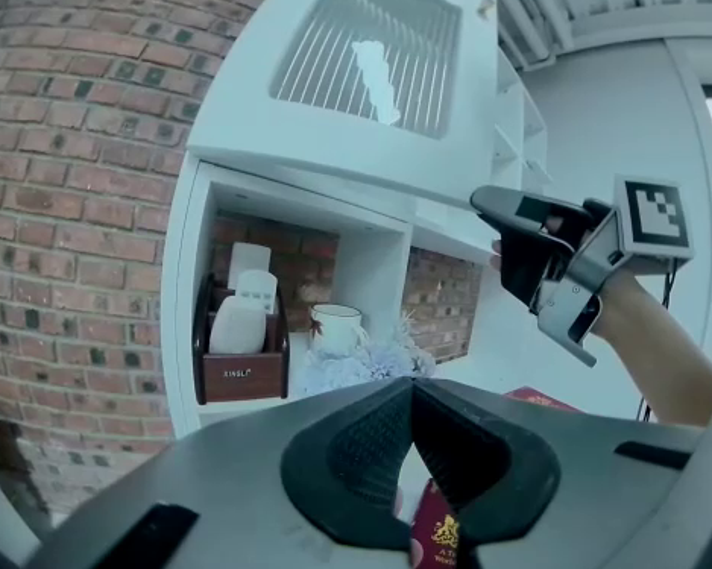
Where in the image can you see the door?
[372,50]

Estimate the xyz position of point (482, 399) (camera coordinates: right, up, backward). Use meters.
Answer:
(0.047, -0.046, -0.075)

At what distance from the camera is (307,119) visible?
0.180 meters

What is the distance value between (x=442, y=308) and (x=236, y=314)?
2.657 ft

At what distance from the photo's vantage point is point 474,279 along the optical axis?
0.951m

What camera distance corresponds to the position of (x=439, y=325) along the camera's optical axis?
2.920 ft

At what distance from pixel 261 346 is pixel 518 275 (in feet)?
0.952

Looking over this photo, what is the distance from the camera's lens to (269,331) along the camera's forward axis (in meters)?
0.285

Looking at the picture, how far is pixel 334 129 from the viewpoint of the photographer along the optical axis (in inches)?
7.16

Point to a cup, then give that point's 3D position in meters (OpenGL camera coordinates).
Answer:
(336, 326), at (-0.029, -0.060, -0.330)

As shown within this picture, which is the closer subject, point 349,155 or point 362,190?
point 349,155

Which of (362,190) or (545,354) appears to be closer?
(362,190)

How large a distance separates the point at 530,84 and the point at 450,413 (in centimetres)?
184.1

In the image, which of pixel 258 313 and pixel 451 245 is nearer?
pixel 258 313

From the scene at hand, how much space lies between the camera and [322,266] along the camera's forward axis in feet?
1.968

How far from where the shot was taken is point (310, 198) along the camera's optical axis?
253mm

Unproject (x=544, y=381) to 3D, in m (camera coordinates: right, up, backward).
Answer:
(0.756, -0.429, -0.717)

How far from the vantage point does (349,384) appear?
0.183 meters

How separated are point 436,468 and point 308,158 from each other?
228 mm
